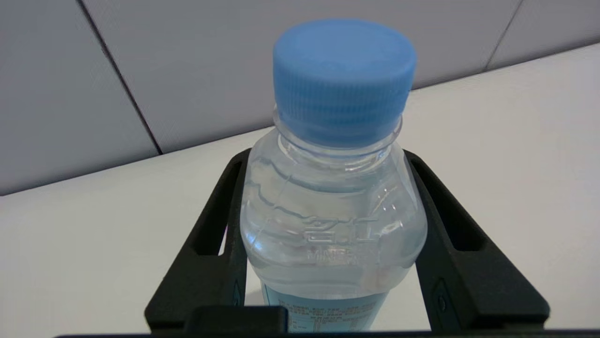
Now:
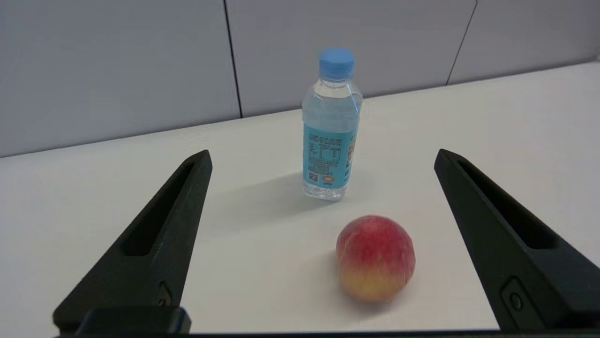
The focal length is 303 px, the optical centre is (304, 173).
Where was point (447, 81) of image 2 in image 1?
[488, 64]
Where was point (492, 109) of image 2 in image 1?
[566, 110]
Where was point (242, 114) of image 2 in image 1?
[159, 149]
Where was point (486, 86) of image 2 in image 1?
[544, 67]
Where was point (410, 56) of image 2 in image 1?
[440, 29]
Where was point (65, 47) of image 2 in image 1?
out of view
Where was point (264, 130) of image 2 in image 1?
[199, 179]
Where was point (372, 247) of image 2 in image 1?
out of view
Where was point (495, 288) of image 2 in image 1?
on the gripper
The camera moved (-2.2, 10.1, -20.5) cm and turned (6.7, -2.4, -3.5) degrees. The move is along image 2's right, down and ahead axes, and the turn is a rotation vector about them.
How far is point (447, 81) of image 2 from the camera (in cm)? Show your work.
Match in image 1: (488, 64)
Lens distortion: small
With the camera's turn undone = (488, 64) rotated by (-6.7, 2.4, 3.5) degrees = (505, 112)
Disparity in x = 505 − 447 = 58 px
Pixels from centre = 505 − 304 = 201 px
Depth = (focal length × move right − pixels from centre × move ahead) / disparity = (303 × (-2.2) − 201 × (-20.5)) / 58 = (-666.6 − (-4120.5)) / 58 = 3453.9 / 58 = 59.6 cm
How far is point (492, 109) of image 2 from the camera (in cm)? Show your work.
Match in image 1: (566, 110)
Lens distortion: small
With the camera's turn undone = (566, 110) rotated by (-6.7, 2.4, 3.5) degrees = (587, 161)
Disparity in x = 587 − 492 = 95 px
Pixels from centre = 587 − 304 = 283 px
Depth = (focal length × move right − pixels from centre × move ahead) / disparity = (303 × (-2.2) − 283 × (-20.5)) / 95 = (-666.6 − (-5801.5)) / 95 = 5134.9 / 95 = 54.1 cm
